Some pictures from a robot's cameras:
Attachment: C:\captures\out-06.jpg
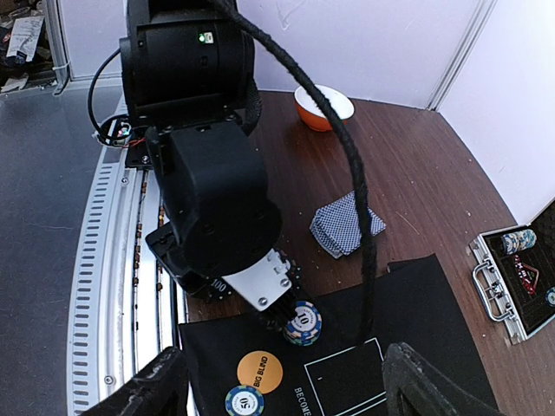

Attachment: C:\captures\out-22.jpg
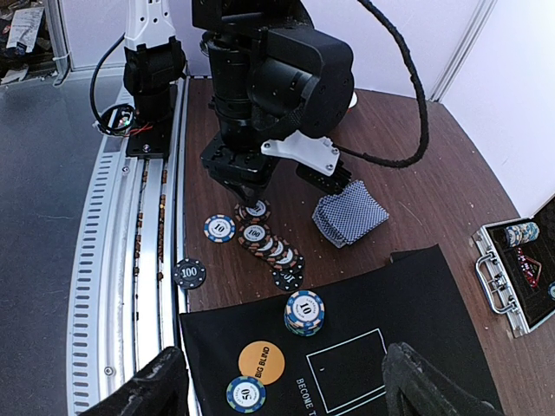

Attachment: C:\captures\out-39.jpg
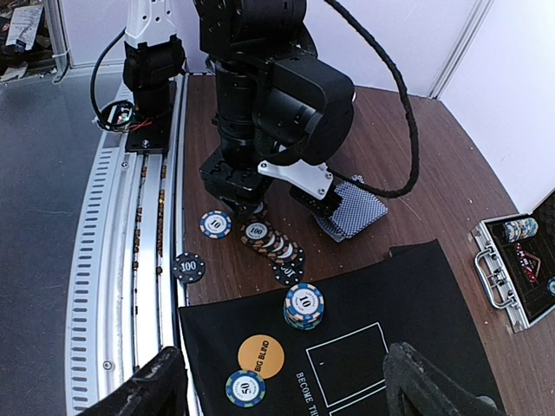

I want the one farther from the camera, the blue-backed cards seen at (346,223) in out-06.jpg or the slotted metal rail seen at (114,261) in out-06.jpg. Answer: the blue-backed cards
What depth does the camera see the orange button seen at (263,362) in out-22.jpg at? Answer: 27.9 centimeters
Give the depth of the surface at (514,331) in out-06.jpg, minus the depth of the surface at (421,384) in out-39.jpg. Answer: 28.3 centimeters
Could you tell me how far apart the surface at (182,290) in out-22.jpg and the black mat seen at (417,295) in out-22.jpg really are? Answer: 29.7 centimeters
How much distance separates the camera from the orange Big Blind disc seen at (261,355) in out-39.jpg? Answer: 27.9 centimeters
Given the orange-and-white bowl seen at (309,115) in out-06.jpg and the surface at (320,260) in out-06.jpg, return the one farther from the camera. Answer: the orange-and-white bowl seen at (309,115) in out-06.jpg
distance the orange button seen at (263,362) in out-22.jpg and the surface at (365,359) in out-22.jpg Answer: 11.9 centimeters
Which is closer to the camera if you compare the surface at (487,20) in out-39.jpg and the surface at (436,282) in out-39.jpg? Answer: the surface at (436,282) in out-39.jpg
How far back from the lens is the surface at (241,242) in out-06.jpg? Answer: 15.6 centimeters
